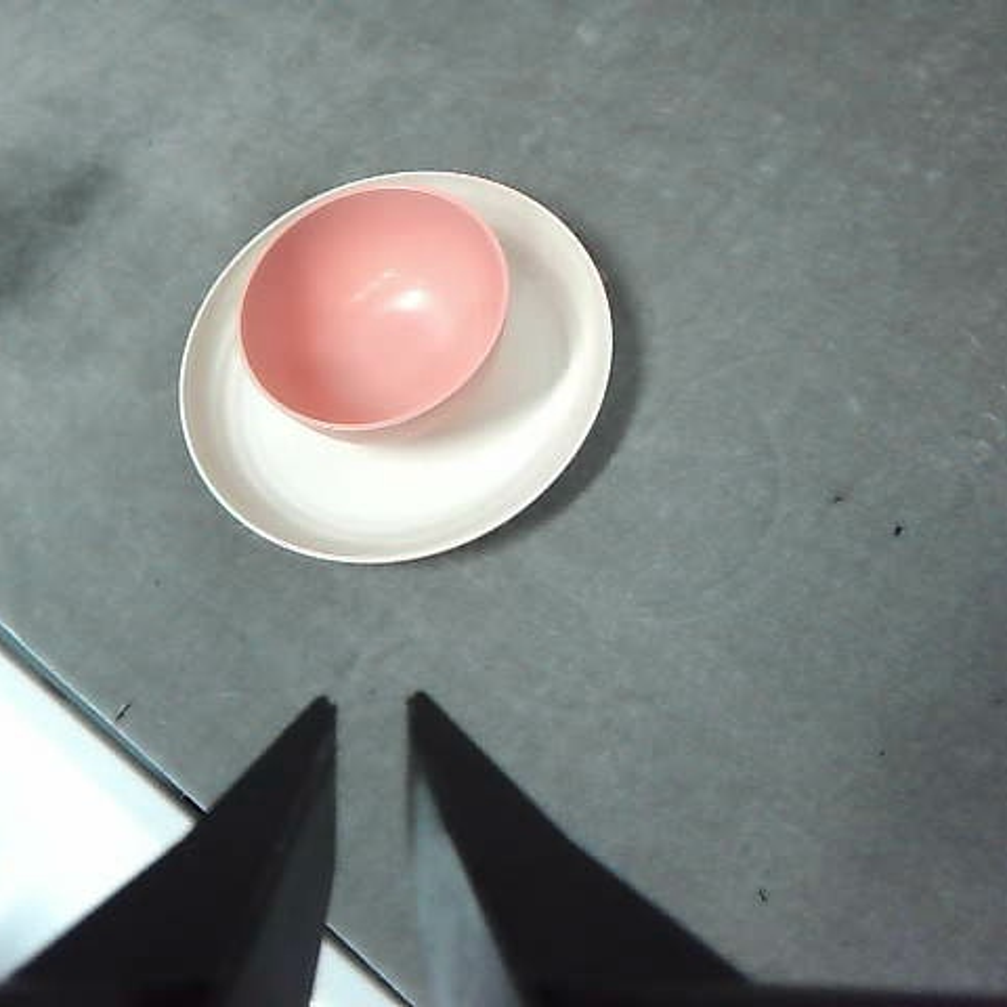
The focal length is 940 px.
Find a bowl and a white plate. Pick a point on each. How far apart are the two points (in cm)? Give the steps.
Bowl: at (376, 303), depth: about 45.7 cm
White plate: at (414, 491), depth: about 42.3 cm
Gap across the image: about 9.3 cm
Depth gap = 45.7 - 42.3 = 3.4 cm
Distance = sqrt(gap across the image^2 + depth gap^2) = sqrt(9.3^2 + 3.4^2) = 9.9 cm
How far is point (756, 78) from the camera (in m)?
0.466
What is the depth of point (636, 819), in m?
0.358
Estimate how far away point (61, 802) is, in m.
0.418
